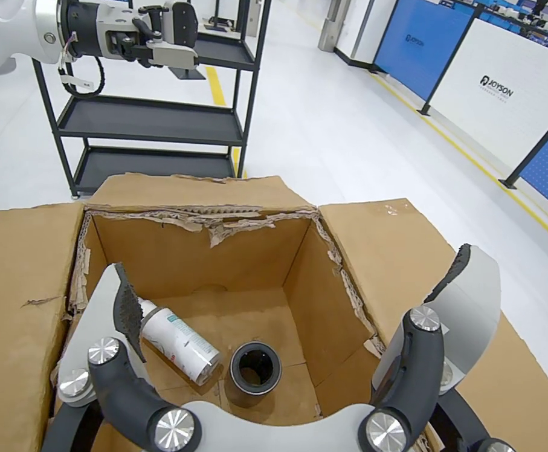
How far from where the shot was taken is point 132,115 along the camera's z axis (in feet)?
4.507

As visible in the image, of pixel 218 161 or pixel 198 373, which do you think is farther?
pixel 218 161

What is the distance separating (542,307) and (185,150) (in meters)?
2.195

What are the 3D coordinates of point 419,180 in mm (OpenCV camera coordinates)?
(1037, -325, 2098)

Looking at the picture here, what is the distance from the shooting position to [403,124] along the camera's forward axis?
110.91 inches

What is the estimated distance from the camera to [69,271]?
0.225 metres

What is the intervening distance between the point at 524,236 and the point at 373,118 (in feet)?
5.365

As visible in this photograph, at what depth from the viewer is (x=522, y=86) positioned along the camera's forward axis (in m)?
2.273

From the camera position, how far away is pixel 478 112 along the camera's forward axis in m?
2.658

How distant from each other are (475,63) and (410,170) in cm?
154.3

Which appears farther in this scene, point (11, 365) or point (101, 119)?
point (101, 119)

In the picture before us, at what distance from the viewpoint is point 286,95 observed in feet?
8.824

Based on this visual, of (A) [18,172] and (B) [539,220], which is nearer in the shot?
(A) [18,172]

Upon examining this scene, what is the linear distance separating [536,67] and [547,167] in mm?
830

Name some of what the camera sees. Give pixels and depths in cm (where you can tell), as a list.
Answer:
- black metal shelf rack (150, 117): 139.0 cm
- black cylinder (255, 369): 31.5 cm
- white bottle (179, 341)

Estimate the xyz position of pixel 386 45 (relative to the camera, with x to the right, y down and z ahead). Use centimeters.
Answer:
(142.4, -233.7, 373.4)

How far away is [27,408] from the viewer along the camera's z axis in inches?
6.35

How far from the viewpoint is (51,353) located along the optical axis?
0.184m
